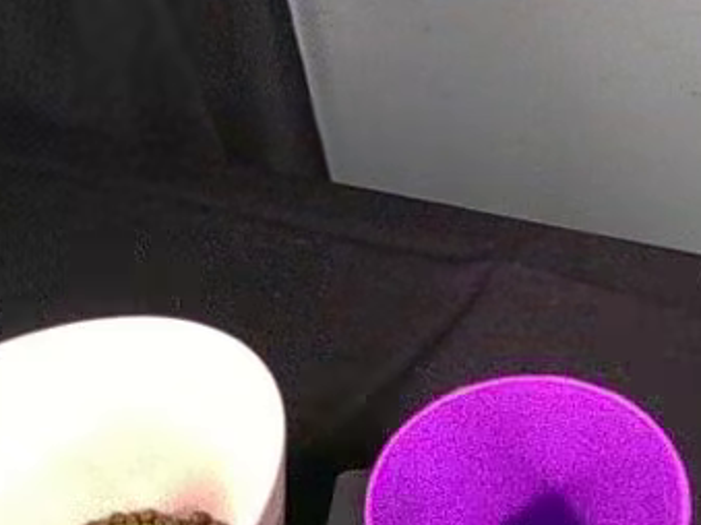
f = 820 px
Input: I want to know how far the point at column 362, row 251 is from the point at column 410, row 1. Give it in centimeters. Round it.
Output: 40 cm
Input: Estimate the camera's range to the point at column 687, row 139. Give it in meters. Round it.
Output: 0.63 m
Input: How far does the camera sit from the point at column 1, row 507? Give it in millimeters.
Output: 261 mm
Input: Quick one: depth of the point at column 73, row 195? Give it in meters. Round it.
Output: 0.53 m
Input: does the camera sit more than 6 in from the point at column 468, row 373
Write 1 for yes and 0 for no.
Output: 1
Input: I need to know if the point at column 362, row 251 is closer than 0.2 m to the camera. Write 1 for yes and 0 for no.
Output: 0
